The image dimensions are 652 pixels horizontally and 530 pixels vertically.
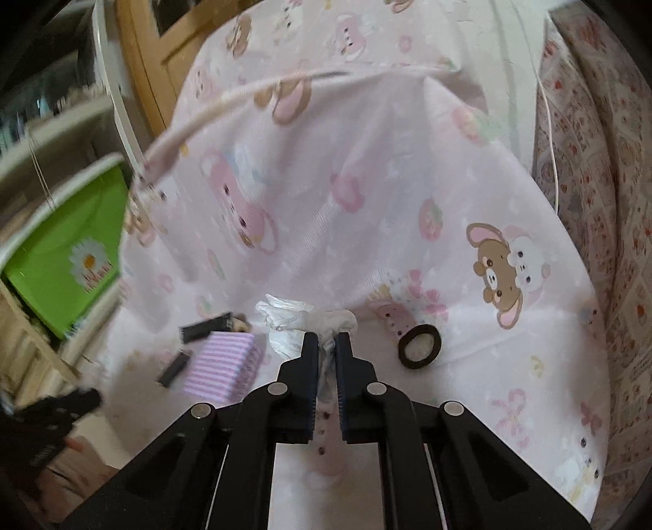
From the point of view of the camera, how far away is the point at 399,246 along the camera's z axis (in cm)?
16.8

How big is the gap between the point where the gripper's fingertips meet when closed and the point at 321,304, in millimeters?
89

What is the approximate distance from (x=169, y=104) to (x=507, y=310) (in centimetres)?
87.4

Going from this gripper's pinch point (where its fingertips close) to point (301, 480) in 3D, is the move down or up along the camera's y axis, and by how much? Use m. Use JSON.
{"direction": "down", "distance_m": 0.101}

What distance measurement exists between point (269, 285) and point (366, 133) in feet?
0.483

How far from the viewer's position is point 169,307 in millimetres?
280

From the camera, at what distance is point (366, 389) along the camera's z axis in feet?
0.250

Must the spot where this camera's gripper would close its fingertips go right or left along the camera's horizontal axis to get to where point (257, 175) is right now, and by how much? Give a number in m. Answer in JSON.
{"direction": "left", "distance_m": 0.045}

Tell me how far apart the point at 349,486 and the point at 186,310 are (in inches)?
10.52

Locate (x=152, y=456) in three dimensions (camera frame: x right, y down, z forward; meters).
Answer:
(-0.046, 0.048, 0.041)

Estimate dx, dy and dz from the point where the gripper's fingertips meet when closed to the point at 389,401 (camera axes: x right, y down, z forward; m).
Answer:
(0.019, 0.003, -0.059)

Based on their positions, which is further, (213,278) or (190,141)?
(213,278)

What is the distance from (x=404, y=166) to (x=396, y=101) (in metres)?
0.041

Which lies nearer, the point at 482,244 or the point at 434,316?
the point at 482,244

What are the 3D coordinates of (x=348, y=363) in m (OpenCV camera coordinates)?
(0.009, 0.035, 0.094)

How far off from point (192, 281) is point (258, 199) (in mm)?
170

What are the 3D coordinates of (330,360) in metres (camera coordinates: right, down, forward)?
(0.002, 0.042, 0.118)

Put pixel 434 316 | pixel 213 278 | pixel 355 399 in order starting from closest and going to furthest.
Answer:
1. pixel 355 399
2. pixel 434 316
3. pixel 213 278

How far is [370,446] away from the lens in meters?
0.137

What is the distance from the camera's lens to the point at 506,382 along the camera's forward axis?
13.5 centimetres

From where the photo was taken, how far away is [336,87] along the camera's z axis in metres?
0.109

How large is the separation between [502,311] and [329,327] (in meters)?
0.159

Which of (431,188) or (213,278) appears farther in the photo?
(213,278)

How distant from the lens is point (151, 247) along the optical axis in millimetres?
257

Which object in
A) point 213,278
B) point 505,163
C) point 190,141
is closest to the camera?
point 505,163

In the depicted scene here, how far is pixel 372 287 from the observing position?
7.56 inches

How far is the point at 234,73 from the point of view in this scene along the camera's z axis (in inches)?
11.32
